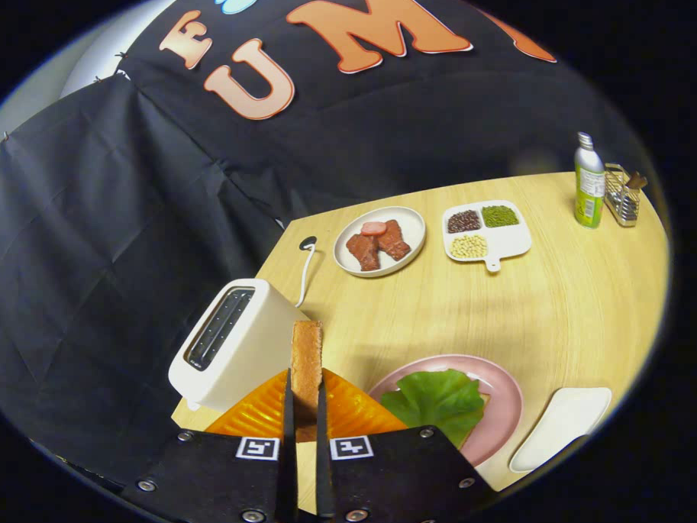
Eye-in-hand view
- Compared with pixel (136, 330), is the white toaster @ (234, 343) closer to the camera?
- Yes.
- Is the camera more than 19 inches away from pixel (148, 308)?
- Yes.
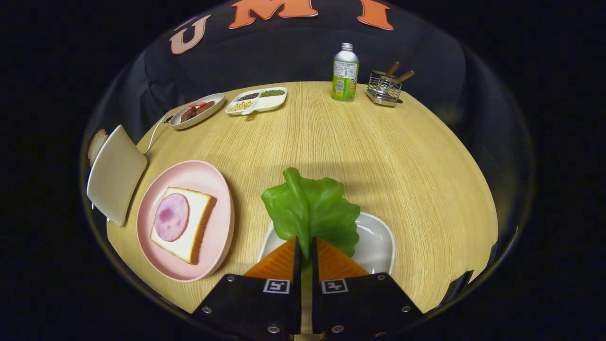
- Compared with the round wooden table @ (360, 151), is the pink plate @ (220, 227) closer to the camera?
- Yes.
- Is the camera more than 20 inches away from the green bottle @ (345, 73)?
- No.
